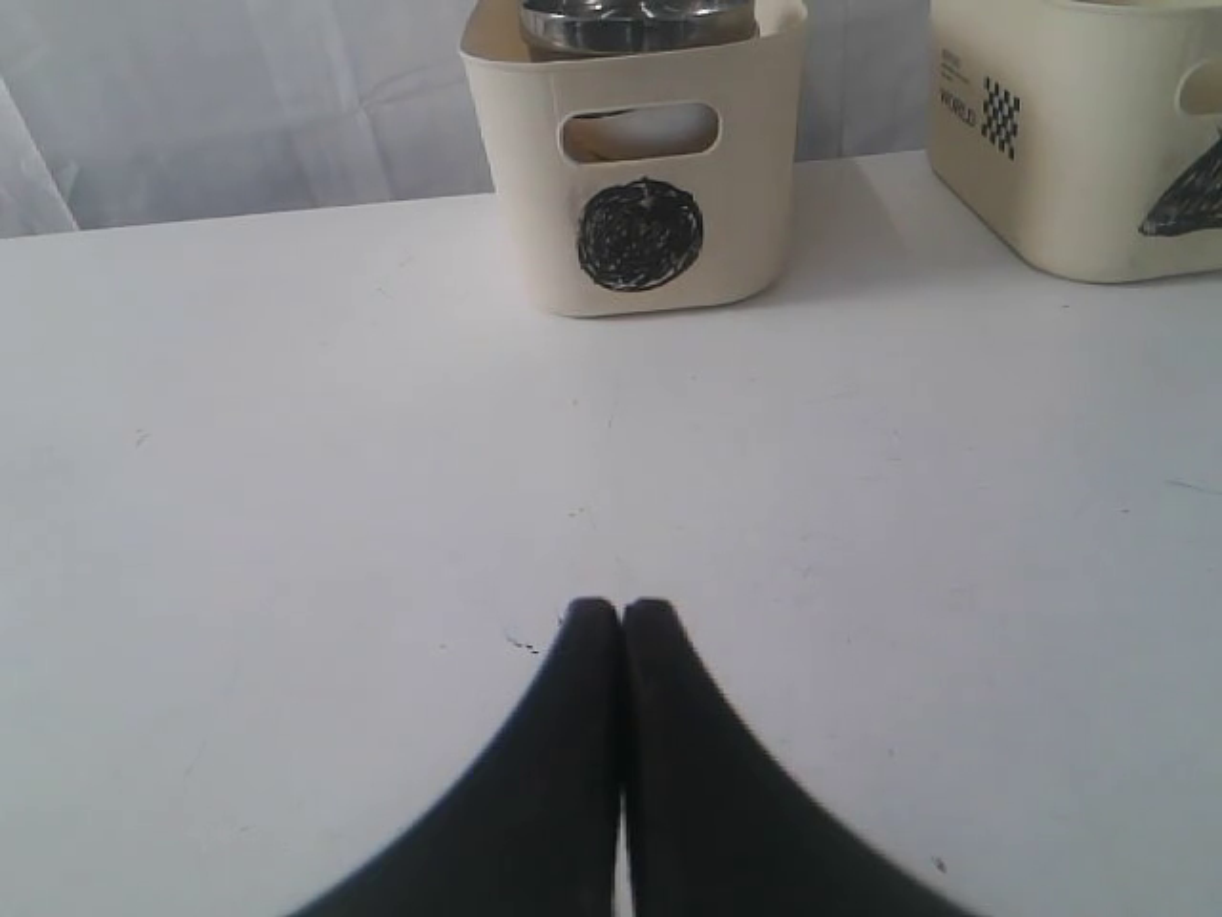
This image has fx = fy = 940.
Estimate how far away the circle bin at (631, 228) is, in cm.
47.6
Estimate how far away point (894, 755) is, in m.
0.283
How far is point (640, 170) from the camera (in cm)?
46.6
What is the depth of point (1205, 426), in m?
0.403
